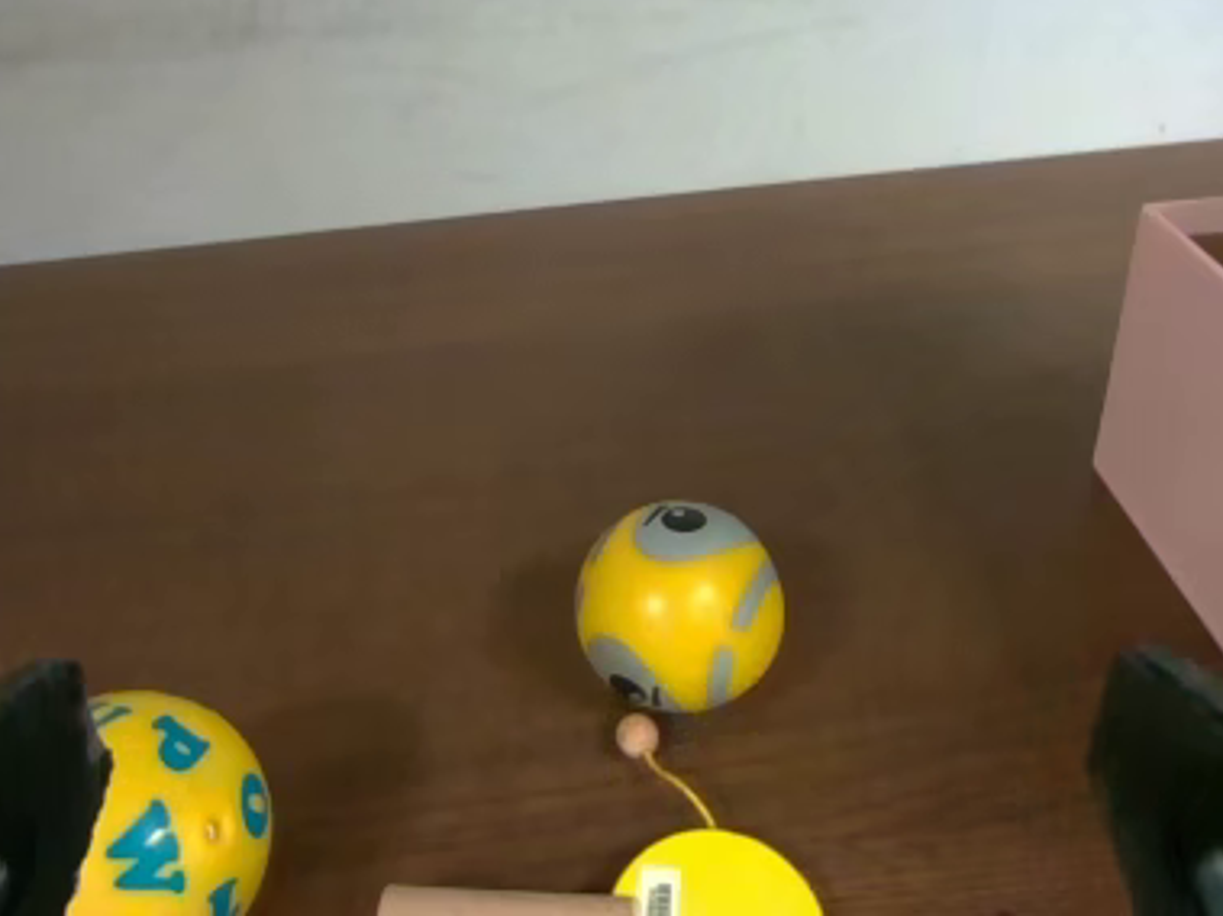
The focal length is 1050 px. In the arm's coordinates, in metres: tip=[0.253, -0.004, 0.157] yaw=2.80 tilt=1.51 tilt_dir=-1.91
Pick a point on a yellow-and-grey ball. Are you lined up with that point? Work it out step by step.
Yellow-and-grey ball: pixel (679, 591)
Where the gripper would land if lowered vertically: below the picture
Offset right in the picture ≈ 0.010 m
Offset up in the picture ≈ 0.134 m
Picture right, in the arm's axes = (cos(yaw), sin(yaw)) = (cos(2.80), sin(2.80)) = (-0.942, 0.335)
Picture up, in the arm's axes = (-sin(yaw), cos(yaw)) = (-0.335, -0.942)
Move = offset right · picture right + offset up · picture up = 0.010 · (-0.942, 0.335) + 0.134 · (-0.335, -0.942) = (-0.054, -0.123) m
New position = tip + move = (0.253, -0.004) + (-0.054, -0.123) = (0.199, -0.127) m
Distance to move = √((-0.054)² + (-0.123)²) = 0.134 m
Lined up (within 0.02 m)? 0.134 ≥ 0.02, so no
